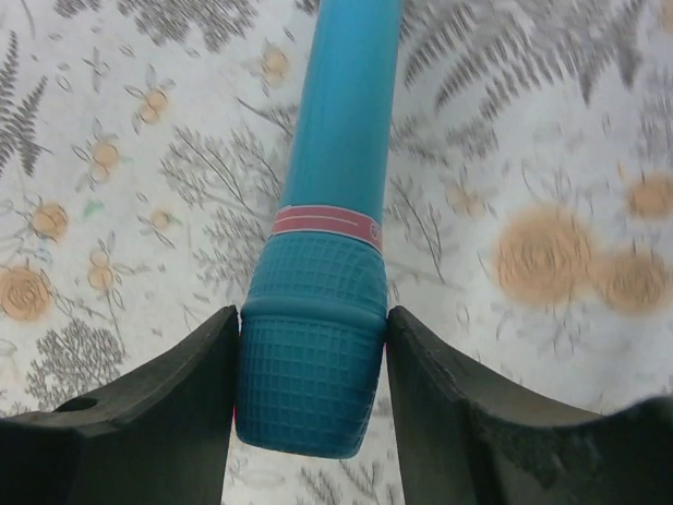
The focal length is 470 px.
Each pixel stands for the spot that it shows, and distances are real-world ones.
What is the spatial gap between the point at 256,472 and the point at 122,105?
7.49 inches

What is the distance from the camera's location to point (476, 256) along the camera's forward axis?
0.219m

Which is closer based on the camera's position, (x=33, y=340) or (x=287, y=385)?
(x=287, y=385)

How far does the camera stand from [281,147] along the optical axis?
0.222m

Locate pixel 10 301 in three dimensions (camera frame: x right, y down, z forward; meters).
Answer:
(-0.165, 0.025, 0.229)

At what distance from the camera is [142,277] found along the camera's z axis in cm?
22.6

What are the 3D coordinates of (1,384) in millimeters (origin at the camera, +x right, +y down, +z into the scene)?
(-171, 67, 229)

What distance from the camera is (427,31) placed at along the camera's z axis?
0.219 metres

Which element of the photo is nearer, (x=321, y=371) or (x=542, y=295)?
(x=321, y=371)

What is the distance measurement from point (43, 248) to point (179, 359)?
17.4cm

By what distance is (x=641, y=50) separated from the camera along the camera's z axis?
21.5 cm

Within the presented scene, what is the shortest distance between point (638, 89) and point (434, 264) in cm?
11.9

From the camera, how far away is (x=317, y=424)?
120 mm

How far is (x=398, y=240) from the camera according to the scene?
22.1cm

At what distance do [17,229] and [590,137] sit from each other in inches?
10.91

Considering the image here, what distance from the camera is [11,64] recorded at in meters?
0.227

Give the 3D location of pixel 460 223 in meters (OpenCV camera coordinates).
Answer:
(0.057, -0.013, 0.219)

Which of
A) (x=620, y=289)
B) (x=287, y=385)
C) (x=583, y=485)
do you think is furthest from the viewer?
(x=620, y=289)

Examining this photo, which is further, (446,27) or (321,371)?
(446,27)

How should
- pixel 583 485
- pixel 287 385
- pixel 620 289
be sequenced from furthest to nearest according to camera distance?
pixel 620 289 > pixel 287 385 > pixel 583 485

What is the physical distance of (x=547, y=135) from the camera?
0.713ft

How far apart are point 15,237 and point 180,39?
128 mm

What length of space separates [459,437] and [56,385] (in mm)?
228
